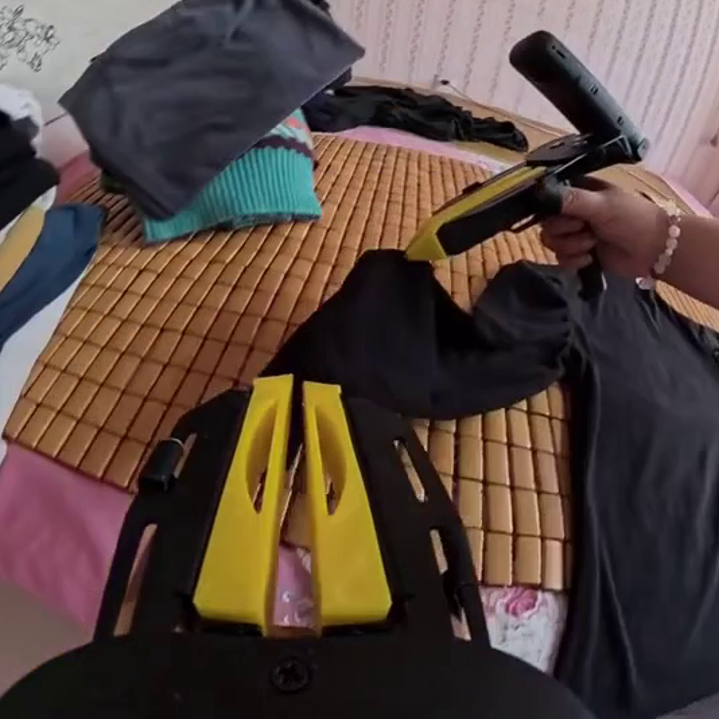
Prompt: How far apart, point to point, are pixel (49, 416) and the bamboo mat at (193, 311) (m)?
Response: Around 0.176 meters.

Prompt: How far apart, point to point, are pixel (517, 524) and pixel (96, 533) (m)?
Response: Around 0.322 meters.

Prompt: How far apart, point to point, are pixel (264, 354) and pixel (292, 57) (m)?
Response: Around 0.357 meters.

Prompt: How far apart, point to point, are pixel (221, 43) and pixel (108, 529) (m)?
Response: Around 0.523 meters.

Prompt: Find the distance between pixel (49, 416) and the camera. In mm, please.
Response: Roughly 254 millimeters.

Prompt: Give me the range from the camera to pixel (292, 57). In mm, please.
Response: Around 365 millimeters.

